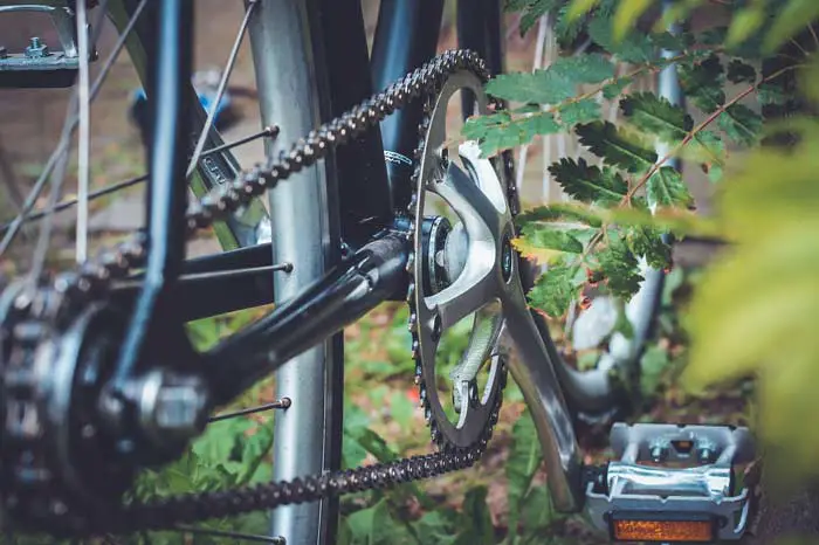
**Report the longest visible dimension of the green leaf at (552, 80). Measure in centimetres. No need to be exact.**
5 cm

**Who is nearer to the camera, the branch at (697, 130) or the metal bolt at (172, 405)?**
the metal bolt

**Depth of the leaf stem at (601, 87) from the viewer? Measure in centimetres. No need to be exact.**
79 cm

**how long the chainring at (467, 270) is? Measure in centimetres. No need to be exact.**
18 cm

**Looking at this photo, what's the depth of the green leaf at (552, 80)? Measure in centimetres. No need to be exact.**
79 cm

